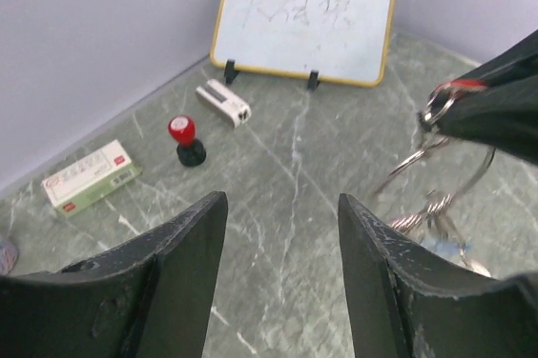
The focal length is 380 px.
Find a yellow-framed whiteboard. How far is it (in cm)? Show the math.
Location: (296, 17)
Edges: (219, 6), (390, 28)
Size in the image = √((390 - 219)² + (28 - 6)²) = 172 px
True size ≈ 30.0 cm
Distance from the camera = focal length · true size / size in the image = 380 · 30.0 / 172 = 66.3 cm
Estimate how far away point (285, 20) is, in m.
0.645
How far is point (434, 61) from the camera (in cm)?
68.7
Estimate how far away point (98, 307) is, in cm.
5.8
